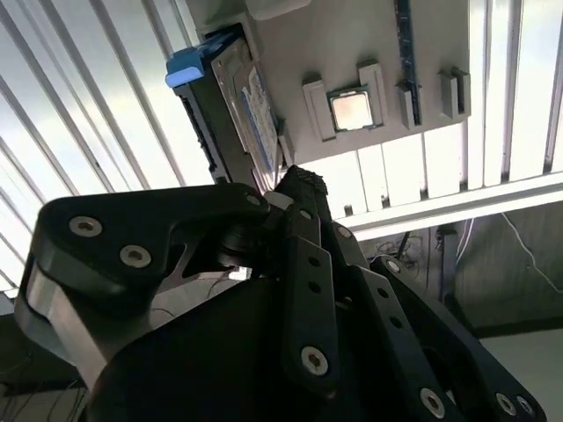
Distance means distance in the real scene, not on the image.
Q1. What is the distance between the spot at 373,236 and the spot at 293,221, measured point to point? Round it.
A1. ~0.30 m

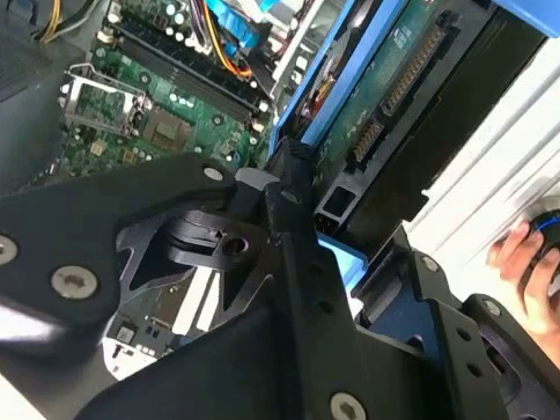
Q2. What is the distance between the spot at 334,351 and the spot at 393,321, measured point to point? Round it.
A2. ~0.04 m

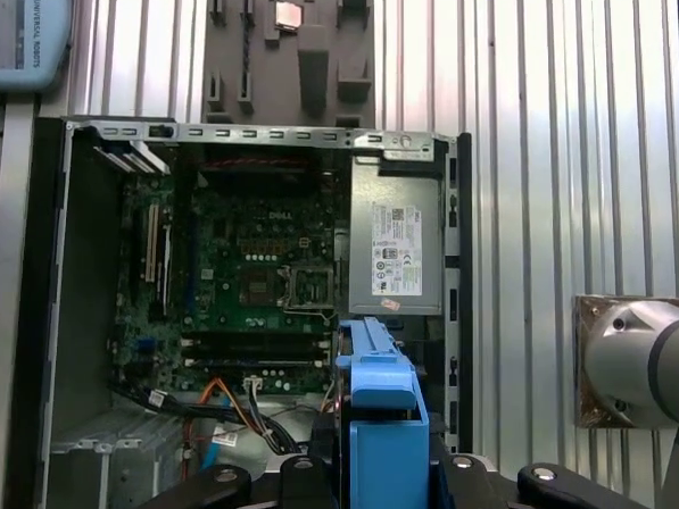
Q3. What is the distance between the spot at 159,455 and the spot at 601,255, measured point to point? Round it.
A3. ~0.54 m

